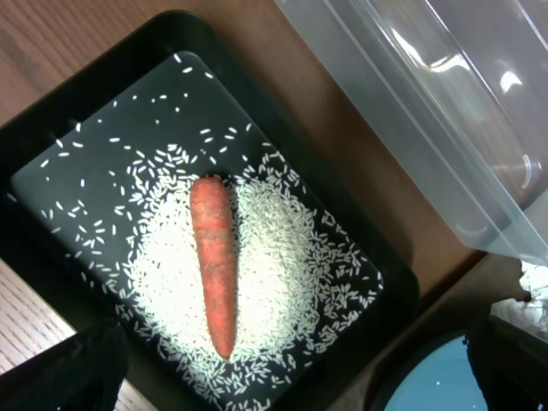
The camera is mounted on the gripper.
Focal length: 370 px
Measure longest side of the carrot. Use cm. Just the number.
12.9
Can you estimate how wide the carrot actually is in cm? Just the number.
2.3
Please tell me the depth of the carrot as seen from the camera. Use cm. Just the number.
25.3
